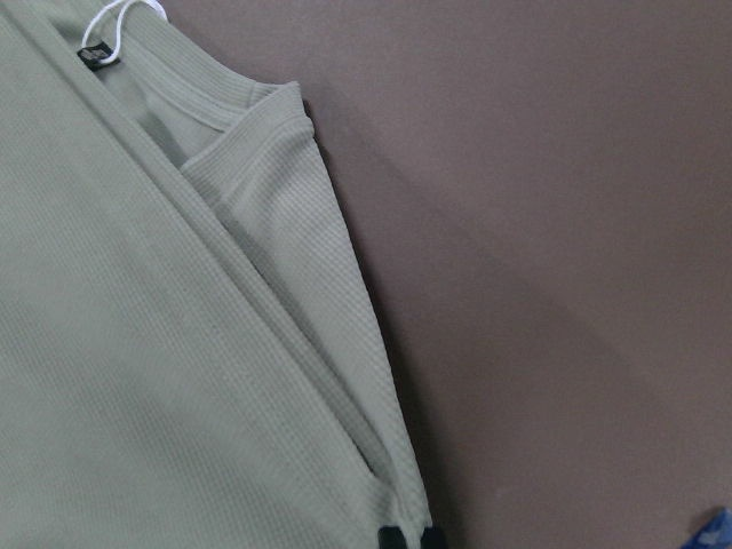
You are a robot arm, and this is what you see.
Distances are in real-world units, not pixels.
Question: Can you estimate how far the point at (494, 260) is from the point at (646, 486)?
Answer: Approximately 0.10 m

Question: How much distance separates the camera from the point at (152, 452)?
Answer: Approximately 0.20 m

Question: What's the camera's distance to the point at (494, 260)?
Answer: Approximately 0.20 m

